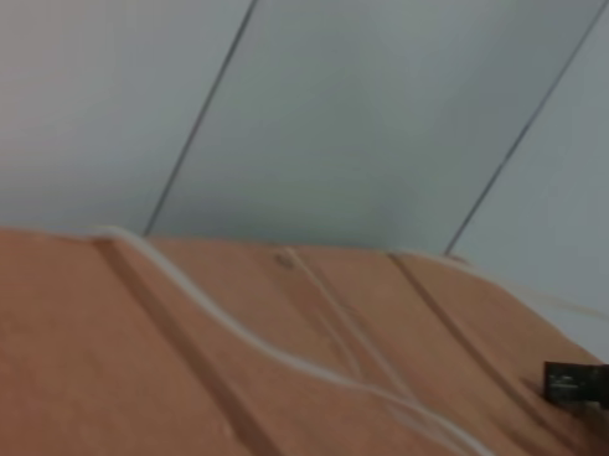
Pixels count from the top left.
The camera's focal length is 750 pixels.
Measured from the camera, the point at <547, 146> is 97.0 cm away.
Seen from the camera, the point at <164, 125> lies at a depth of 71.1 cm.
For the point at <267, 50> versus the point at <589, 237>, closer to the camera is the point at <267, 50>.
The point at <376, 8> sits 76.2 cm from the camera.
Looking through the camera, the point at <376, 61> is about 79.9 cm away.
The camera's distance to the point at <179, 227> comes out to 78.7 cm.
